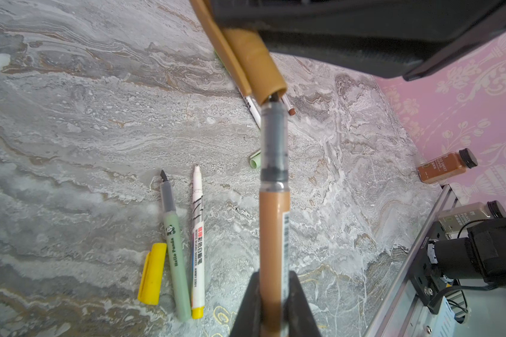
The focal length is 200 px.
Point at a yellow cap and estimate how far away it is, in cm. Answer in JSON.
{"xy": [149, 291], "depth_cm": 15.4}
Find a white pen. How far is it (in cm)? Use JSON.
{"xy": [199, 301], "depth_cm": 16.9}
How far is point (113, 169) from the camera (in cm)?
18.1
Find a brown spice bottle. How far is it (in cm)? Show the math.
Position in the image: (452, 164)
Edge pixels: (443, 155), (451, 176)
Apparent size = sqrt((451 - 443)^2 + (176 - 155)^2) = 22 px
True size ≈ 5.0 cm
Distance from the camera = focal length * true size / apparent size = 200 * 5.0 / 22 = 45.5 cm
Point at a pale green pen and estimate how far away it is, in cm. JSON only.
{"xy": [177, 256], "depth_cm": 17.3}
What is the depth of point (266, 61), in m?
0.071
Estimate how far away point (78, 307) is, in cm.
14.0
